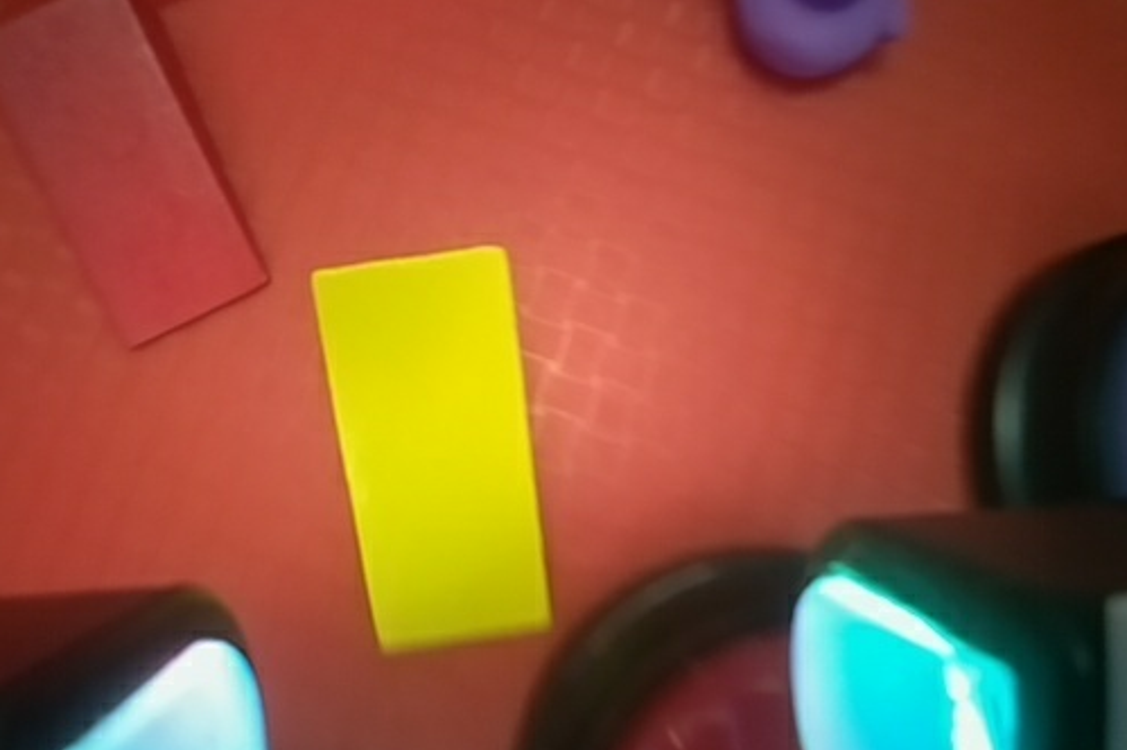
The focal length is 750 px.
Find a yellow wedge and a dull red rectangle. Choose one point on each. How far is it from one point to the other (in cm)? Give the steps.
Yellow wedge: pixel (434, 446), depth ≈ 12.1 cm
Dull red rectangle: pixel (120, 161), depth ≈ 13.3 cm
Gap in the image plane ≈ 7.8 cm
Depth gap = 13.3 - 12.1 = 1.2 cm
Total distance = √(gap in the image plane² + depth gap²) = √(7.8² + 1.2²) = 7.9 cm
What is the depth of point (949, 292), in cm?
14.7
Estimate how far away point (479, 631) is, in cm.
12.7
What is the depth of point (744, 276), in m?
0.144
